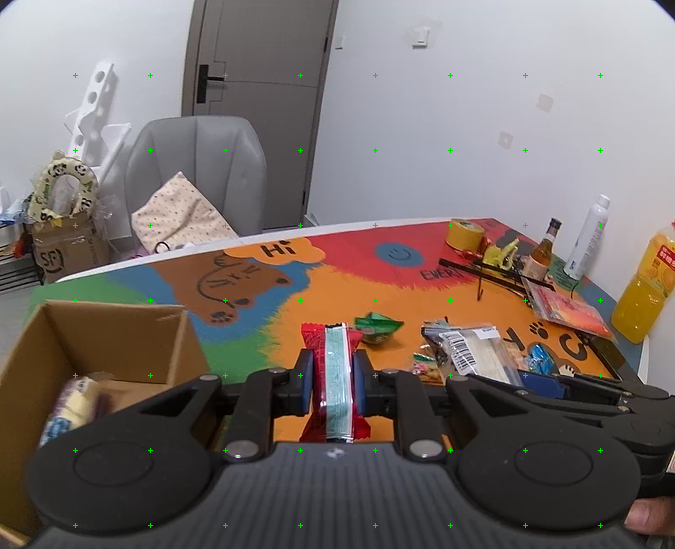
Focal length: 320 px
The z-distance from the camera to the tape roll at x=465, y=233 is 618 millimetres.
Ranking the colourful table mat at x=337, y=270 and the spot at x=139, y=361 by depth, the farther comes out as the colourful table mat at x=337, y=270.
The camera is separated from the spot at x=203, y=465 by 52 millimetres.
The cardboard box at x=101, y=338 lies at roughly 221 millimetres from the camera.
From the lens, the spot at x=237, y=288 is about 424 millimetres away.
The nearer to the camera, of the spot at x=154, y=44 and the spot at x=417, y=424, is the spot at x=417, y=424.
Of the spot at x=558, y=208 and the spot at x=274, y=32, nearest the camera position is the spot at x=558, y=208.
